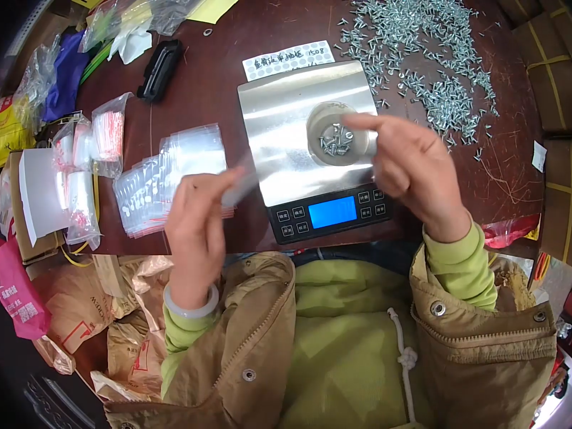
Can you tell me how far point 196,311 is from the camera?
8.99 inches

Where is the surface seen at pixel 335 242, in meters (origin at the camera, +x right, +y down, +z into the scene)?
(0.069, 0.038, 0.300)

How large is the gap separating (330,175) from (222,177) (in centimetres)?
13.1

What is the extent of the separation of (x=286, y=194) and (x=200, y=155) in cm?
13.4

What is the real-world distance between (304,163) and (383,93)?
6.22 inches

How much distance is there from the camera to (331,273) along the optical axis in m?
0.30

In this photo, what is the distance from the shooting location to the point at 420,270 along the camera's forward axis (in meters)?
0.20

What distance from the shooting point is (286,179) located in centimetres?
25.7

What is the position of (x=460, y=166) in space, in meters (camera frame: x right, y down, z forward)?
(0.272, -0.075, 0.258)

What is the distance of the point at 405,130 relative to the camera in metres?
0.14

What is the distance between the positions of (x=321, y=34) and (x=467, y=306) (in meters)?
0.39

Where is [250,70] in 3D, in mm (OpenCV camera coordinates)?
(-55, -204, 261)

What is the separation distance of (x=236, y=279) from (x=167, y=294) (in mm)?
175

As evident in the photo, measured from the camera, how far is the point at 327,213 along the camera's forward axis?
0.28 m

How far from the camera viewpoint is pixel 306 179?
0.26 m

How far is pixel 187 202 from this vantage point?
0.558 feet

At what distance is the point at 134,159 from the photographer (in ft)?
1.01
